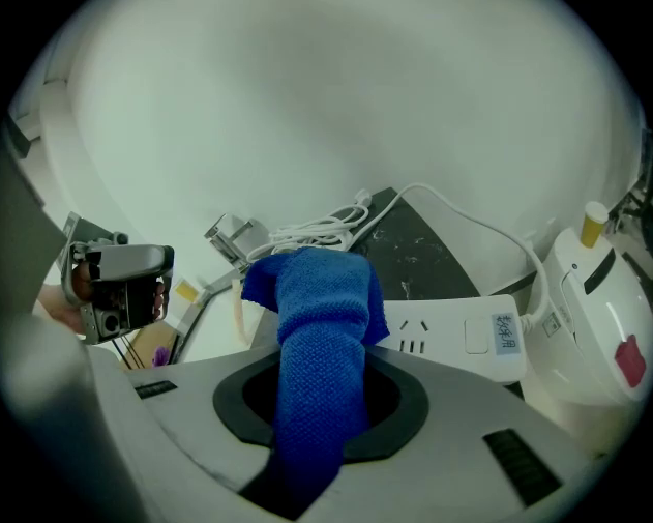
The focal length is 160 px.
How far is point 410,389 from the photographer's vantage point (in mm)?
47

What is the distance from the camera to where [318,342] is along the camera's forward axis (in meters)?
0.063

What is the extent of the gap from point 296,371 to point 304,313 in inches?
1.02

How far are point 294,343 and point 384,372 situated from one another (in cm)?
4.4

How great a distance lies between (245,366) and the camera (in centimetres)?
6.2

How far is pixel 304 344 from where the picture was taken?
2.48 inches

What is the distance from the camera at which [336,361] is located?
0.060m

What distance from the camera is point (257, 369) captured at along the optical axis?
0.199ft

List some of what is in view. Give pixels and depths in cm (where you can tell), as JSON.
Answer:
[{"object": "white power strip", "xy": [466, 337]}, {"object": "blue cloth", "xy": [319, 297], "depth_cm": 7.8}]

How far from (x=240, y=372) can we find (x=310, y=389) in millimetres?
33

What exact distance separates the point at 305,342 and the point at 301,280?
35 millimetres

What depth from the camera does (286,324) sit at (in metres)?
0.072

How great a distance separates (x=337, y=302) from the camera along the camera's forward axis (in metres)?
0.075

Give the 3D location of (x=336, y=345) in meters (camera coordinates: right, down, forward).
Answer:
(0.005, 0.037, 0.064)

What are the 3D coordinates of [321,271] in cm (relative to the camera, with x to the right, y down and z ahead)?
(-0.3, 0.6, 9.0)
